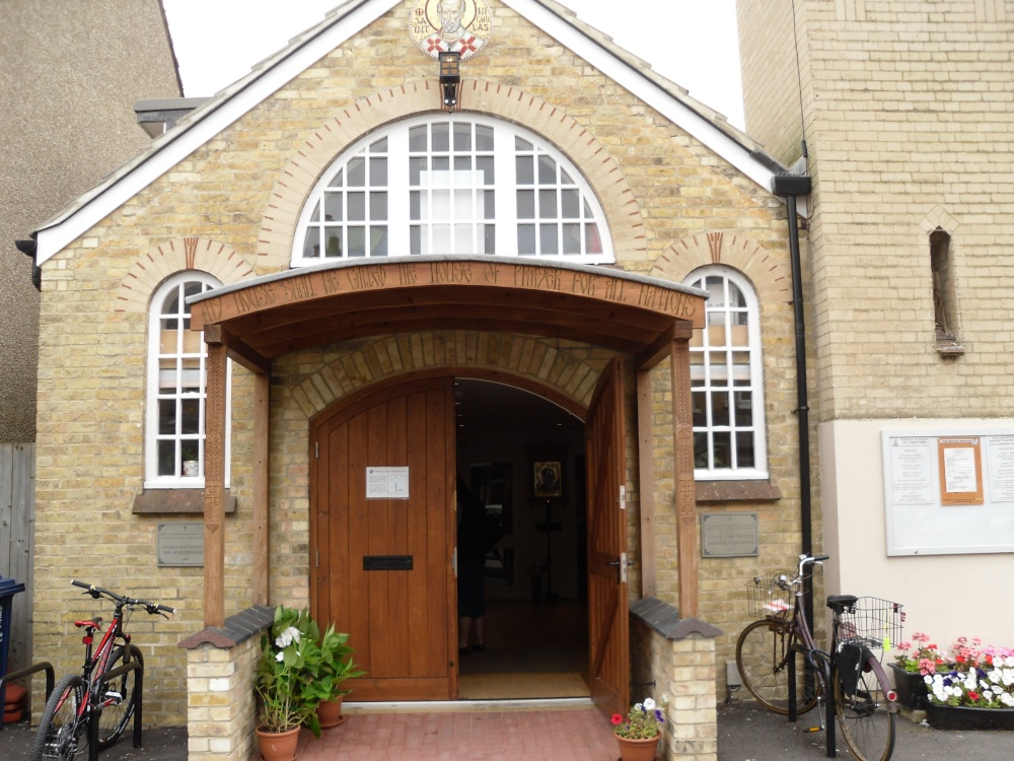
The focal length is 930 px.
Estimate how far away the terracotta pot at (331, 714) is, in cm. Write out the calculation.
Opposite edges: (342, 696), (322, 728)
Real size ≈ 29.9 cm
Size in the image = √((342 - 322)² + (728 - 696)²) = 38 px
Distance = focal length × real size / size in the image = 930 × 29.9 / 38 = 731.8 cm
